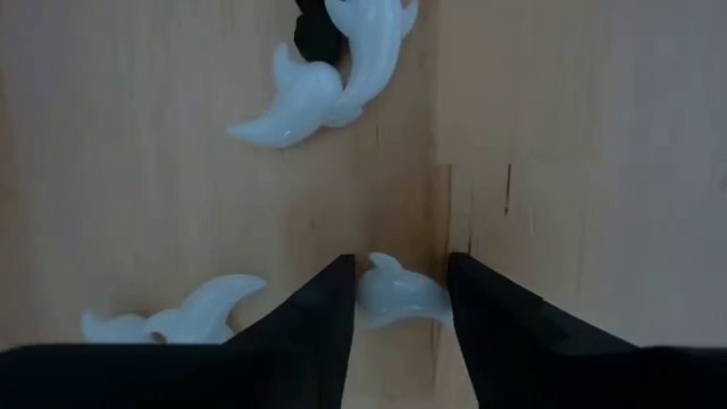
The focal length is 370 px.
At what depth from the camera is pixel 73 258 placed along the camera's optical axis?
11.1 centimetres

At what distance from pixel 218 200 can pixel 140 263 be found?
0.031m

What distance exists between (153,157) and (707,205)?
0.159 metres

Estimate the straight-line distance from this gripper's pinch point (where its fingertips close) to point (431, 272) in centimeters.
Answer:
0.9

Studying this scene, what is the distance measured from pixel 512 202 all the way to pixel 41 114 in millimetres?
138

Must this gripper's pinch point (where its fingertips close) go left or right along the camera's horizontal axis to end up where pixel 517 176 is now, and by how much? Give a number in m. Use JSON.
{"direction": "right", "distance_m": 0.033}

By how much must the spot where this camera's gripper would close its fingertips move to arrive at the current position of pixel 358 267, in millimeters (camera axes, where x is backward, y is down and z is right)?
(-1, -1, -12)

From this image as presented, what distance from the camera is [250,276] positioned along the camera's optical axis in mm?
111

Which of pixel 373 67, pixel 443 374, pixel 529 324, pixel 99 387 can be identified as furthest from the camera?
pixel 443 374

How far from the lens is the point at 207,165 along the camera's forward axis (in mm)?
107

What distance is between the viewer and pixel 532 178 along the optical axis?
0.105 meters

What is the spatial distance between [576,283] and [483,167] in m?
0.045

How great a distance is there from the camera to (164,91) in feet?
0.341

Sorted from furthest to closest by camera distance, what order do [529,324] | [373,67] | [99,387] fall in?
1. [373,67]
2. [529,324]
3. [99,387]

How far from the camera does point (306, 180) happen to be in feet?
0.350

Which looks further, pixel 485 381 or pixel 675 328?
pixel 675 328

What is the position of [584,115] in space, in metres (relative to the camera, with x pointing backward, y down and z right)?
(-0.101, -0.025, 0.060)

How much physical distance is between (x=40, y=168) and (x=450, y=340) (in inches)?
5.23

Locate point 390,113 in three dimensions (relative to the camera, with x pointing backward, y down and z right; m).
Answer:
(-0.103, -0.026, 0.007)

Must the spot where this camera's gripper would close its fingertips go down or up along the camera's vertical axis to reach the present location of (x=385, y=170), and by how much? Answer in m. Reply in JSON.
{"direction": "up", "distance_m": 0.029}

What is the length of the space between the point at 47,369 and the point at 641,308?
13.6 centimetres

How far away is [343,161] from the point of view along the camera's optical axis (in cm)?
10.5

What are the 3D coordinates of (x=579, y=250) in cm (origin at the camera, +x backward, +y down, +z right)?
(-10.7, 1.3, 6.3)

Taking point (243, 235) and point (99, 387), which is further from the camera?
point (243, 235)

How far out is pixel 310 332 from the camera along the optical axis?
63mm

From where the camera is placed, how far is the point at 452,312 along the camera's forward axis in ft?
0.349

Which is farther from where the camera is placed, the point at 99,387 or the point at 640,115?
the point at 640,115
